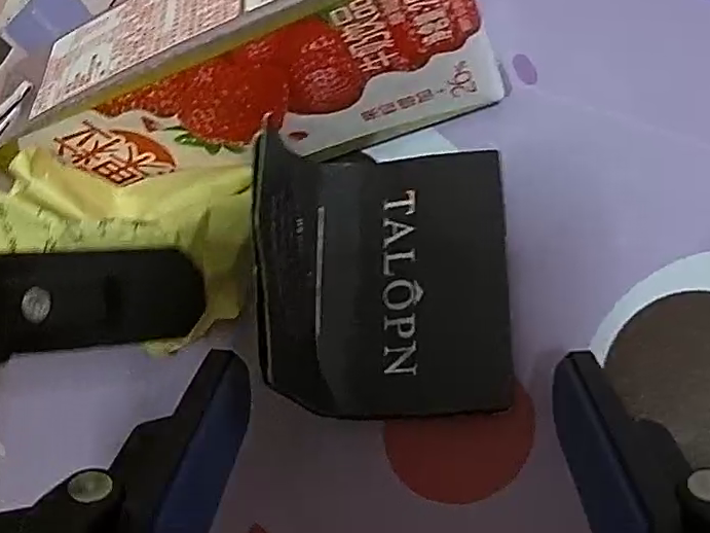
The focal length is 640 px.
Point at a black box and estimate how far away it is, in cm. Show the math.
Location: (399, 282)
Edge pixels: (381, 163), (386, 420)
Apparent span = sqrt((386 - 381)^2 + (420 - 163)^2) = 257 px
True span ≈ 5.9 cm
Distance = focal length * true span / apparent span = 640 * 5.9 / 257 = 14.7 cm
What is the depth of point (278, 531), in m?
0.130
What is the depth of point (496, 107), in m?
0.165
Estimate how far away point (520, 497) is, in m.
0.119
